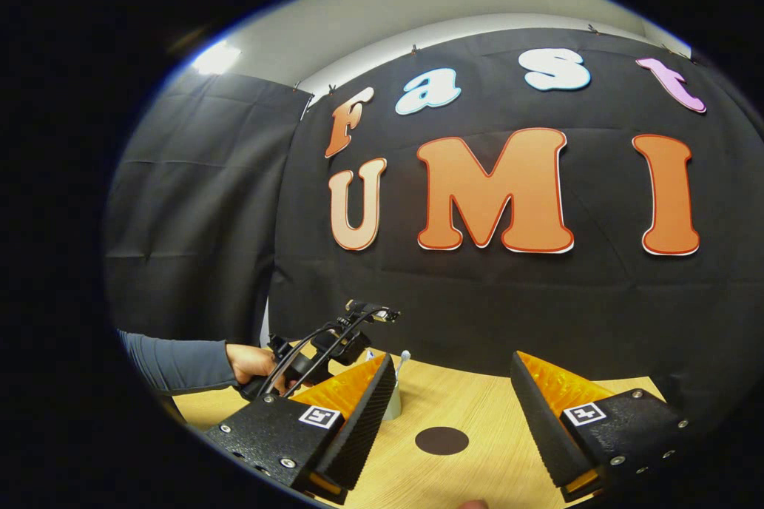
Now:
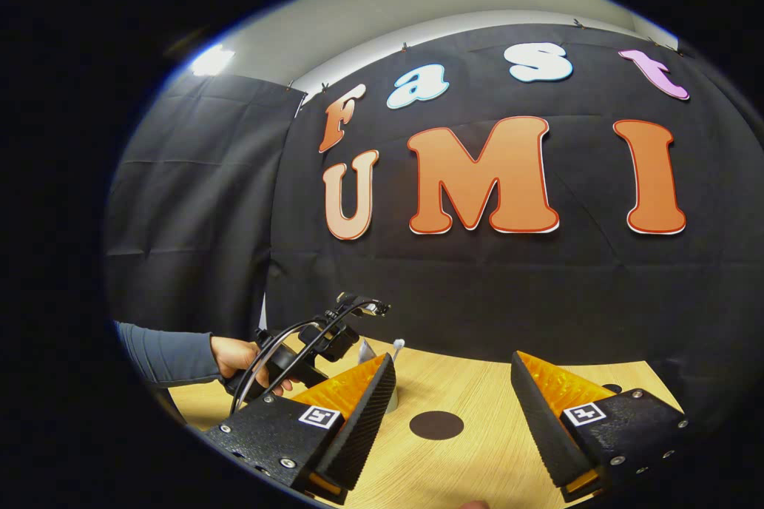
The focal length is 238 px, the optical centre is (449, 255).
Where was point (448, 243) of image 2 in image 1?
[457, 259]
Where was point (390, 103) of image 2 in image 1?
[399, 109]
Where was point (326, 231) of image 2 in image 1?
[331, 240]
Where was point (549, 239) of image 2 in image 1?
[561, 259]
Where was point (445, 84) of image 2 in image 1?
[457, 90]
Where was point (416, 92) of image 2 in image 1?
[426, 98]
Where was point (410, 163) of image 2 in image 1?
[420, 174]
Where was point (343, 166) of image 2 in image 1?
[350, 173]
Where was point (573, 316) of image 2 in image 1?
[582, 335]
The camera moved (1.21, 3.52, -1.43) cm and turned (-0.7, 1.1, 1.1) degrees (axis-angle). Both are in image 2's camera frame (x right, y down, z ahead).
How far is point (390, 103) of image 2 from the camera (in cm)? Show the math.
In image 1: (399, 109)
Lens distortion: too large to triangulate
Depth ≈ 63.0 cm
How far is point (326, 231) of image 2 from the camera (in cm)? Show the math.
In image 1: (331, 240)
Lens distortion: too large to triangulate
Depth ≈ 78.6 cm
